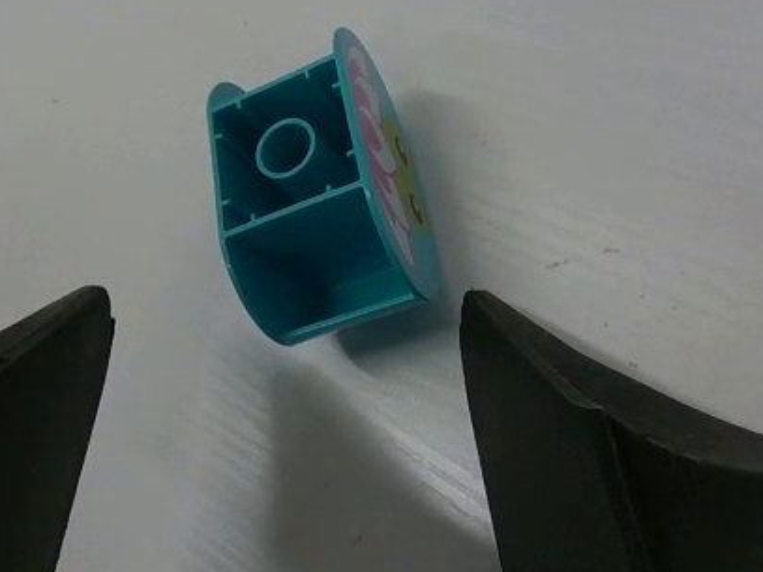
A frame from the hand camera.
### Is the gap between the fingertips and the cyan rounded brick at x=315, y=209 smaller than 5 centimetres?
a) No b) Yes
b) Yes

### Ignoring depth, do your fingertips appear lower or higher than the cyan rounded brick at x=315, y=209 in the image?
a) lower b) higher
a) lower

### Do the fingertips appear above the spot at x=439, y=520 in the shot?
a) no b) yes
b) yes

